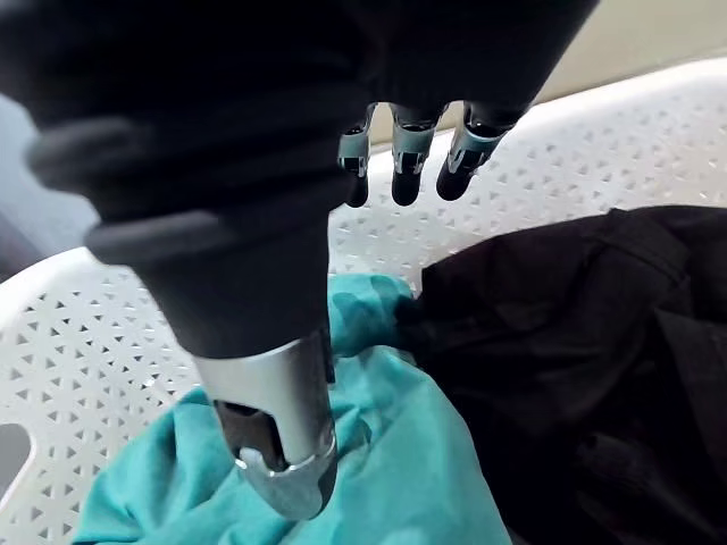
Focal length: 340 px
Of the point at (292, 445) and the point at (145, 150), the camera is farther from the point at (292, 445).
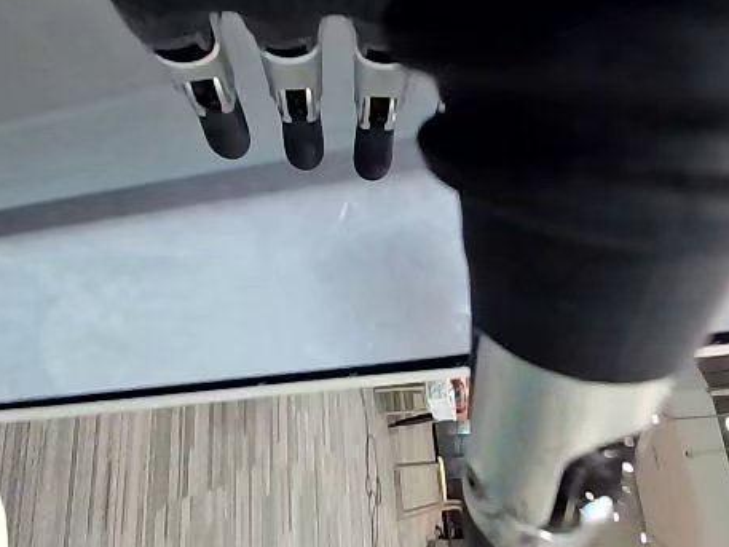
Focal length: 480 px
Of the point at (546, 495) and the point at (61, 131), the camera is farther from the point at (61, 131).
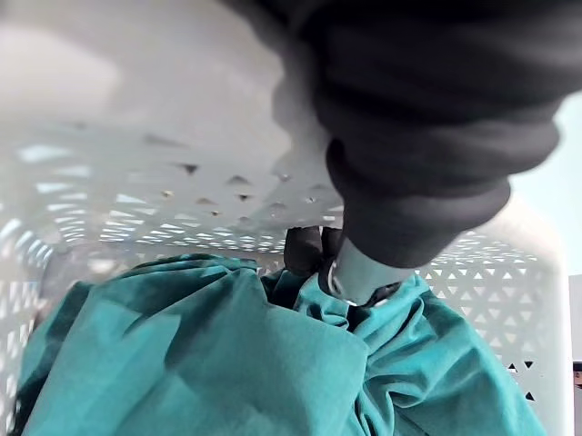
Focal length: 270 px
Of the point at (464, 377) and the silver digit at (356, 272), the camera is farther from the point at (464, 377).
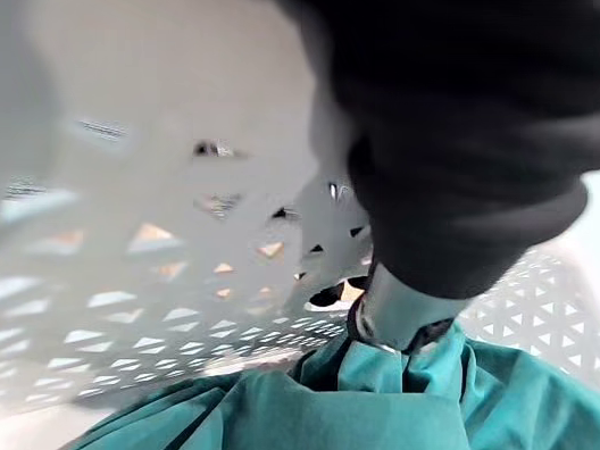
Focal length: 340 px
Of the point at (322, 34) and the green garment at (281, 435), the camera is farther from the green garment at (281, 435).
